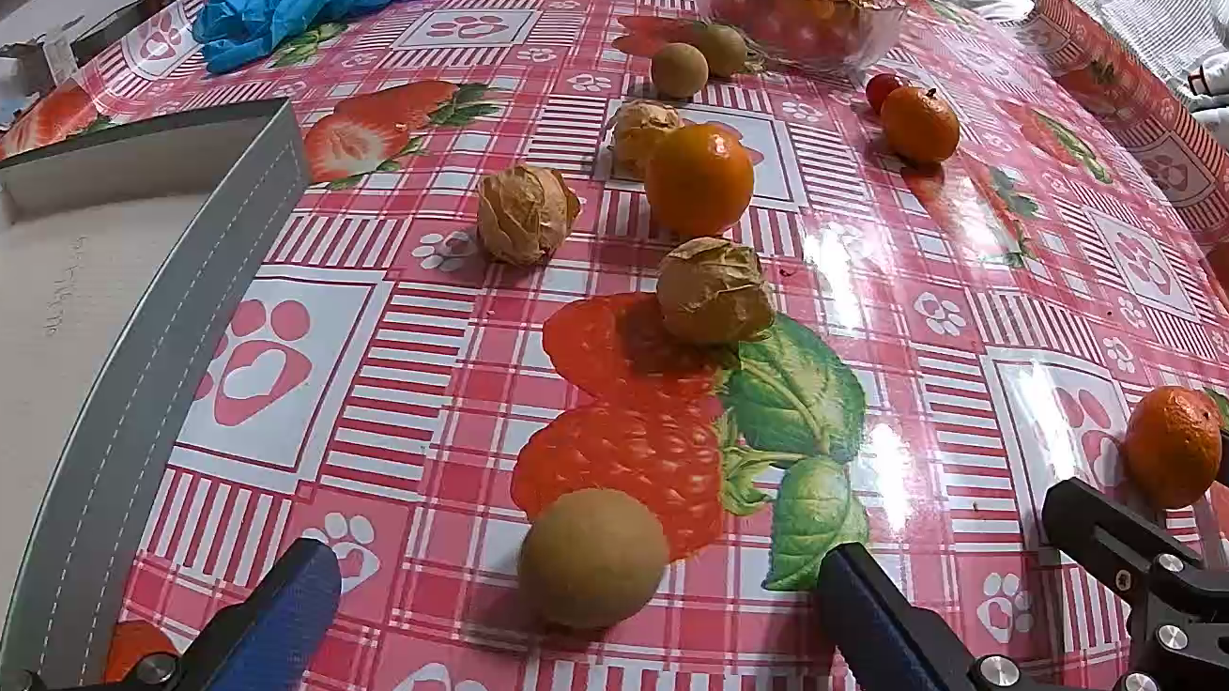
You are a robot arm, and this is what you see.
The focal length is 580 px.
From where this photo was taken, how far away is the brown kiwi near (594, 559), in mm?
95 mm
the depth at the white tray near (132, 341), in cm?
10.7 cm
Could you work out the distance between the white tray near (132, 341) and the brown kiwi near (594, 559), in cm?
11.5 cm
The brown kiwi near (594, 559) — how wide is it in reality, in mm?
28 mm
